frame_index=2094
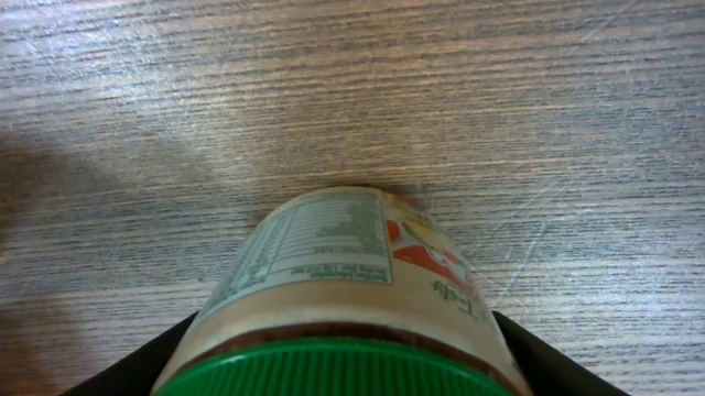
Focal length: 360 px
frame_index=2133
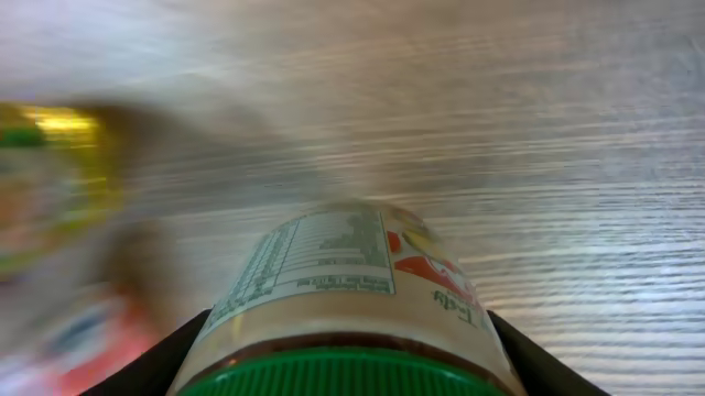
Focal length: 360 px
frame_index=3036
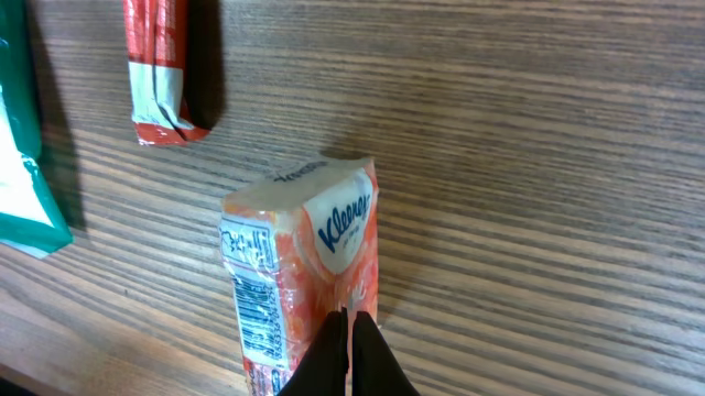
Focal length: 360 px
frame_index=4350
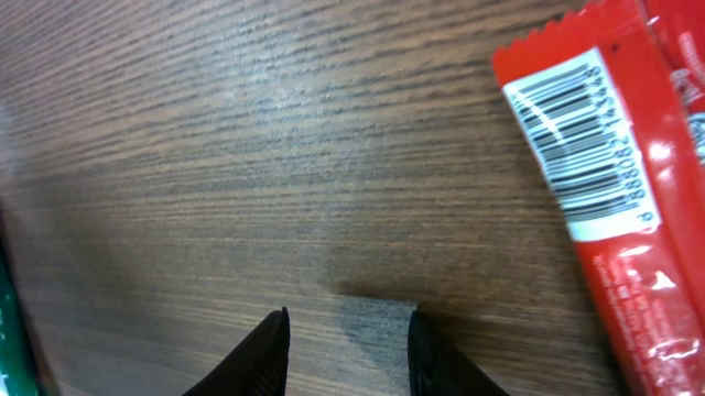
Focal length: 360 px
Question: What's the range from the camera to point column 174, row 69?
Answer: 112 mm from the camera.

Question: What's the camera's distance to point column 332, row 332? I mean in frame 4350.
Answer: Around 110 mm.

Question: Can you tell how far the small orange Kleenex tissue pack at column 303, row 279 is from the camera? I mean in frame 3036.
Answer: Looks like 85 mm.

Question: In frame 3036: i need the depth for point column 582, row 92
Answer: That's 98 mm.

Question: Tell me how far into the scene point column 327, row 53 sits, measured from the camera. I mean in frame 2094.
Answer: 90 mm or so.

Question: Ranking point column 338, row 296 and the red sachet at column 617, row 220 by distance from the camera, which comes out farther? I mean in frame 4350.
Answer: Point column 338, row 296 is further away.

